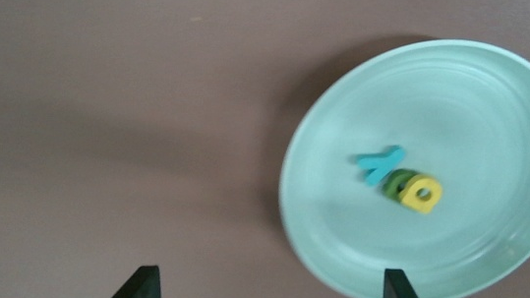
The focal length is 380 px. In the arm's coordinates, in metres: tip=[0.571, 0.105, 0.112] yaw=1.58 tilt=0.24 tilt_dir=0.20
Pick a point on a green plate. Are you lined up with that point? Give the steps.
Green plate: pixel (431, 170)
Going straight down, the gripper lands at: (275, 168)
Offset right in the picture ≈ 0.111 m
Offset up in the picture ≈ -0.004 m
Picture right, in the arm's axes = (cos(yaw), sin(yaw)) = (cos(1.58), sin(1.58)) = (-0.009, 1.000)
Picture up, in the arm's axes = (-sin(yaw), cos(yaw)) = (-1.000, -0.009)
Move = offset right × picture right + offset up × picture up = 0.111 × (-0.009, 1.000) + (-0.004) × (-1.000, -0.009) = (0.003, 0.111) m
New position = tip + move = (0.571, 0.105) + (0.003, 0.111) = (0.574, 0.216) m
Length of the move = √(0.003² + 0.111²) = 0.111 m
Lined up (within 0.02 m)? 0.111 ≥ 0.02, so no
